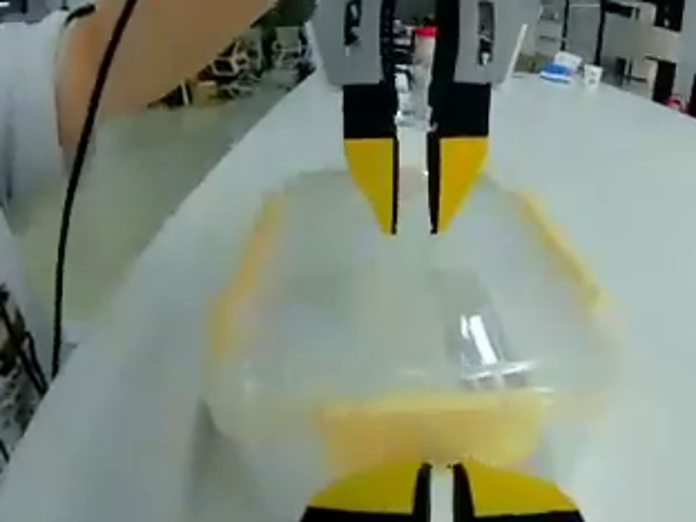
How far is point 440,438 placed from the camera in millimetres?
123

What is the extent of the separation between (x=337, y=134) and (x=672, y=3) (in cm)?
375.0

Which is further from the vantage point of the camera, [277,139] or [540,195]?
[277,139]

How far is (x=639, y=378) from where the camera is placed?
0.720 feet

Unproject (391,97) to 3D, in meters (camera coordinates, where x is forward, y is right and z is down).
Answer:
(0.176, 0.015, -0.064)

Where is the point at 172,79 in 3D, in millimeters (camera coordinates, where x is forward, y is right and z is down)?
(291, -124, -121)

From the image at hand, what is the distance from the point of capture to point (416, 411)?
123 millimetres

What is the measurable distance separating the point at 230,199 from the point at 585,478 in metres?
0.409

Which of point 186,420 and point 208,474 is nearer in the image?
point 208,474

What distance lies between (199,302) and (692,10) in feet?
11.948

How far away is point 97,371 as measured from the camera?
0.812ft

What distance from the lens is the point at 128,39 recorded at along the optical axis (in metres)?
0.255

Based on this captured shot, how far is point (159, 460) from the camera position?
0.193 metres

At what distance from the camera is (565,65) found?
1471mm

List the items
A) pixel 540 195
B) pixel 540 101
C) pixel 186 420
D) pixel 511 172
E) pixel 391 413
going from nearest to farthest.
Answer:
pixel 391 413, pixel 186 420, pixel 540 195, pixel 511 172, pixel 540 101

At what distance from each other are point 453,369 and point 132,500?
0.569 ft

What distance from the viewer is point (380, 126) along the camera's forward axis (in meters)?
0.180

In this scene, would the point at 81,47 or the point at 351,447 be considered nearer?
the point at 351,447

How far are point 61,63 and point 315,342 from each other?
0.866ft

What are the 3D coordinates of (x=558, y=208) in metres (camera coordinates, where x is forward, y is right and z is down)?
(0.438, 0.210, -0.053)

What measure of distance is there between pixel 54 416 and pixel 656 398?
327 millimetres

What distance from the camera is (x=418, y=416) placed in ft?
0.402

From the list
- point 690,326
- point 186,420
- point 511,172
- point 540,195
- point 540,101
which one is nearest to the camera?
point 186,420
